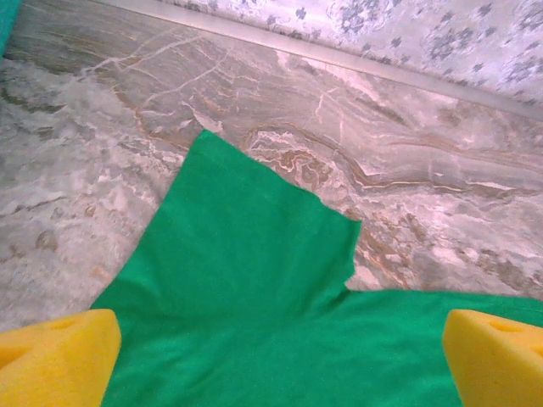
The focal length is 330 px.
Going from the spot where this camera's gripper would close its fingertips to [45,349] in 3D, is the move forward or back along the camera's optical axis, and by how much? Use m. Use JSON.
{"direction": "back", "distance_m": 0.025}

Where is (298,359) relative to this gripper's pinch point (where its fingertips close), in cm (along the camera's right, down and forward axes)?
(1.6, 8.4, 15.9)

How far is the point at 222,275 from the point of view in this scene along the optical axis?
257 millimetres

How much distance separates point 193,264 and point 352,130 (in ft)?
0.68

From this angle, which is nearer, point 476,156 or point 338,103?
point 338,103

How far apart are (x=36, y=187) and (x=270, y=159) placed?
184mm

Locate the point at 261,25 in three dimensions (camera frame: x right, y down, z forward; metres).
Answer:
(-0.015, -0.191, 0.355)

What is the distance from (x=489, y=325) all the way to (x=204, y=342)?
202 millimetres

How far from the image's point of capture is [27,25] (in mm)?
278

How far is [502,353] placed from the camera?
0.229ft

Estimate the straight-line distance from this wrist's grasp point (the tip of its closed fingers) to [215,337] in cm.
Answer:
16.6

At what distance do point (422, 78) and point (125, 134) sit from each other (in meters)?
0.34

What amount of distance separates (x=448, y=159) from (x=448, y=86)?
107 mm

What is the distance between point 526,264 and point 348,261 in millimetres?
215

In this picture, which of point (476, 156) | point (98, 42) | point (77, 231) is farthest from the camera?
point (476, 156)

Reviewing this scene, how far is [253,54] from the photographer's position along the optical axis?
33.4 centimetres

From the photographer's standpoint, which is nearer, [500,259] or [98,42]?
[98,42]

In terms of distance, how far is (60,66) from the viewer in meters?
0.28

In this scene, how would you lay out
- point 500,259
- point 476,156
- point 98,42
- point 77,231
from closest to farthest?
point 77,231 < point 98,42 < point 500,259 < point 476,156

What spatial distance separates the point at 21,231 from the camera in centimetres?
23.2

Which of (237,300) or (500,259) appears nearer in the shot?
(237,300)

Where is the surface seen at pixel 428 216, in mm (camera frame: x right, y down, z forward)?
(154, 13, 334)

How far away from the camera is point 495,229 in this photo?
0.35 metres

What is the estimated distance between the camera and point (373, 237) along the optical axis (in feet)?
1.01

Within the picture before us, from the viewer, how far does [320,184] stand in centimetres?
31.0

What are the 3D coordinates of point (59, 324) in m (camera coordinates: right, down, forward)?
(-0.053, 0.029, 0.081)

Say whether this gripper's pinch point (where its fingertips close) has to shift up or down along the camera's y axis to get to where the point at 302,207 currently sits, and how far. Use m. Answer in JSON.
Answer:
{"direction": "up", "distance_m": 0.032}
